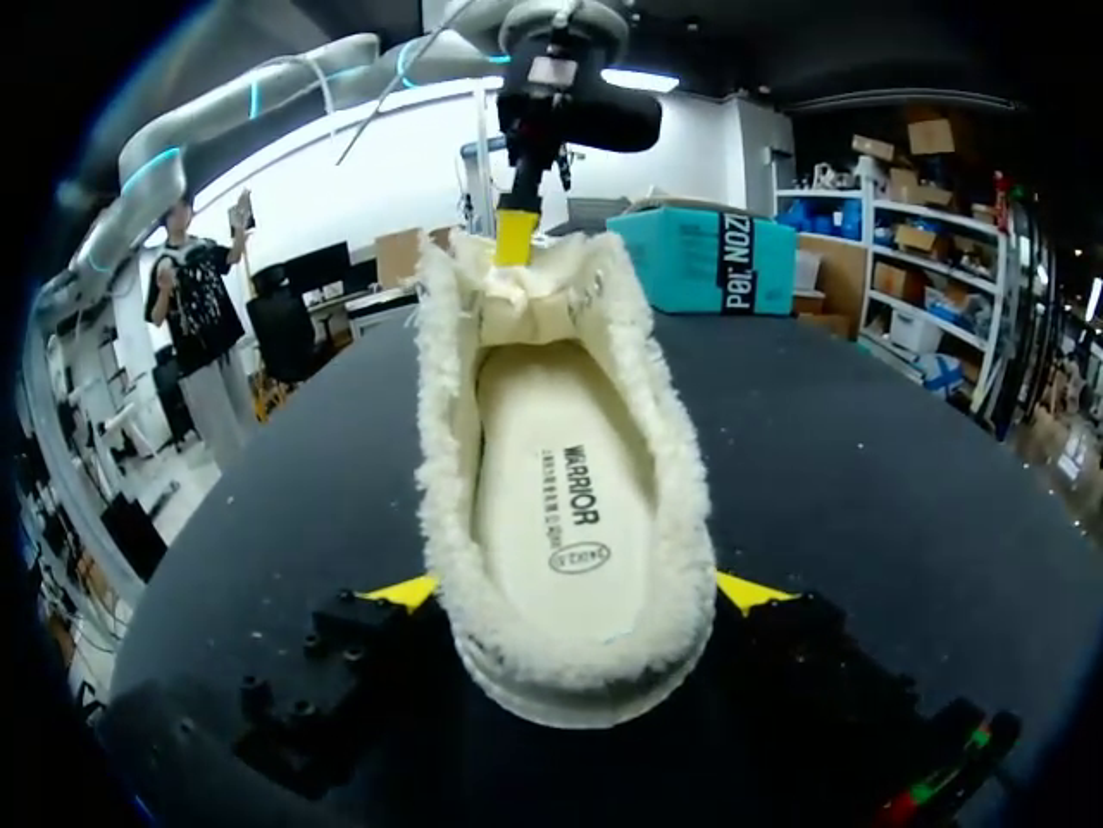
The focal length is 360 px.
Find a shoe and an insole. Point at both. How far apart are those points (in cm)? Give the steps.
Shoe: at (573, 561), depth ≈ 9.5 cm
Insole: at (564, 499), depth ≈ 11.6 cm
Gap across the image ≈ 1.4 cm
Depth gap = 11.6 - 9.5 = 2.1 cm
Distance = sqrt(gap across the image^2 + depth gap^2) = sqrt(1.4^2 + 2.1^2) = 2.5 cm
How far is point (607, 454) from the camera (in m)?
0.132
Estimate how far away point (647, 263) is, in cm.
48.4
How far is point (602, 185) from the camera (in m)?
2.705
